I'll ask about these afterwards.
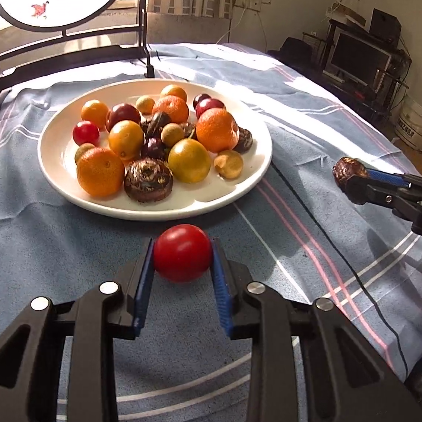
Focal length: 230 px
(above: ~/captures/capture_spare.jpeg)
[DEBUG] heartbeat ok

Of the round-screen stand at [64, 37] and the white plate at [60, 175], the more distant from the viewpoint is the round-screen stand.
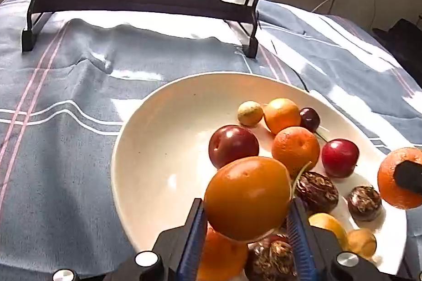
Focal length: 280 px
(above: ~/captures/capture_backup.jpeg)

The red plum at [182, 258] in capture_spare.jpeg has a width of 3 cm.
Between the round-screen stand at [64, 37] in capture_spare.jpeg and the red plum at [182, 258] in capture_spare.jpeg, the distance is 49 cm.
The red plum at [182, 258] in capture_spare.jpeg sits 10 cm from the camera.
